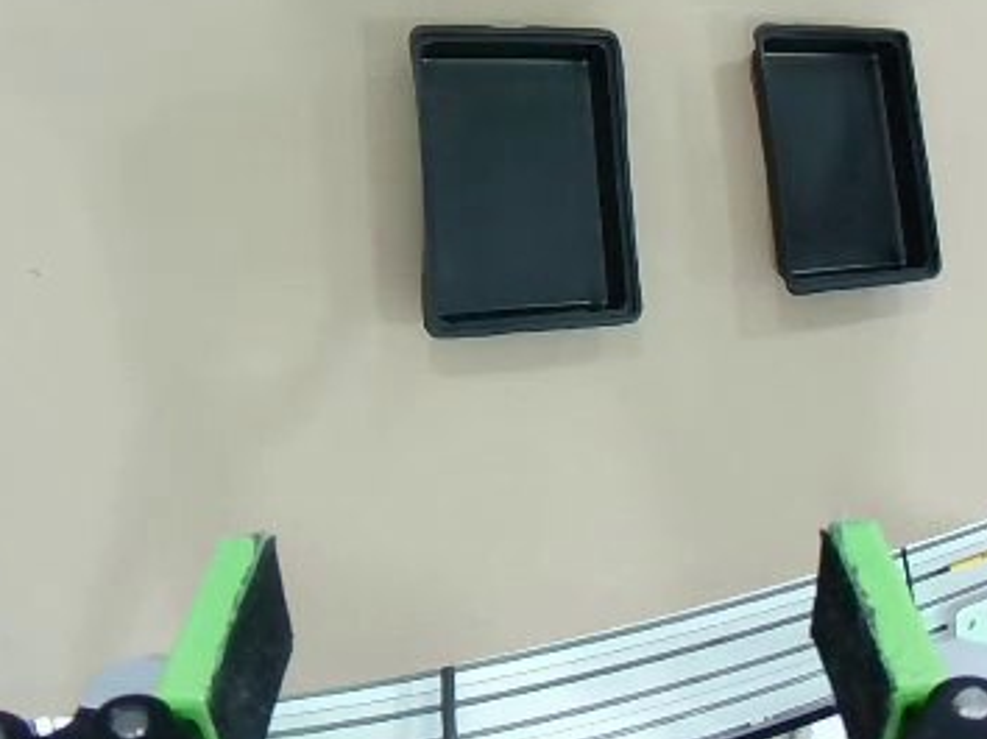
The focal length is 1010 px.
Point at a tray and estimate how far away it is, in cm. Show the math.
Pixel: (522, 104)
Edges: (519, 27), (532, 331)
Apparent span = √((532 − 519)² + (331 − 27)²) = 304 px
Real span ≈ 19.0 cm
Depth = focal length × real span / apparent span = 1010 × 19.0 / 304 = 63.1 cm
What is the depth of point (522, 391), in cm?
63.4
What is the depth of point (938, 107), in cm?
76.0
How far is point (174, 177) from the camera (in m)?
0.58
